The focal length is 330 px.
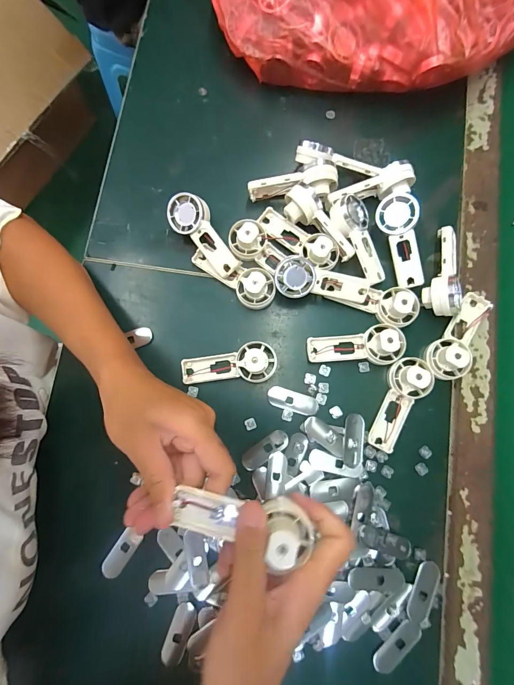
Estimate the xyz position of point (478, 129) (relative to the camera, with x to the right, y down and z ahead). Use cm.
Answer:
(25.4, -24.5, 38.4)

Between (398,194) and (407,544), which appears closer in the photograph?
(407,544)

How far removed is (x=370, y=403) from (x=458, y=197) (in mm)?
249

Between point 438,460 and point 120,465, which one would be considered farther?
point 120,465

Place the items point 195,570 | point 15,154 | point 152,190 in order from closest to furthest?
point 195,570, point 152,190, point 15,154

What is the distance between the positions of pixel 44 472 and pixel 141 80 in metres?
0.475

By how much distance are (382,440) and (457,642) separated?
18.0cm

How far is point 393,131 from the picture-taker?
38.4cm

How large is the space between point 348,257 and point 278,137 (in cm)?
17.1

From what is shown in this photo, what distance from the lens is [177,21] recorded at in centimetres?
41.6

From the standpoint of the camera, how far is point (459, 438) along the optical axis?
324 millimetres

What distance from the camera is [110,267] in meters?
0.362

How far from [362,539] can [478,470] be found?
13.0 centimetres

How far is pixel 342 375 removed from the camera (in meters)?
0.336

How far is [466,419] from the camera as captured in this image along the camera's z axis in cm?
32.8

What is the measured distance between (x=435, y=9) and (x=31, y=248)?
1.496 feet

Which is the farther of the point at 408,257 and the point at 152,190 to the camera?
the point at 152,190

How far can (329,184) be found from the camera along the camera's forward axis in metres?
0.347

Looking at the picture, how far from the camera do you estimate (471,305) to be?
1.123 ft

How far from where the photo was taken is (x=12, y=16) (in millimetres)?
806

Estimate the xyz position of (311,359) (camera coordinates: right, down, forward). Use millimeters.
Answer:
(53, 17, 327)

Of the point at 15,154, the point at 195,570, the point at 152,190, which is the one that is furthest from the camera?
the point at 15,154

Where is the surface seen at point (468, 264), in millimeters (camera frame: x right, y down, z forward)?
(225, -83, 355)
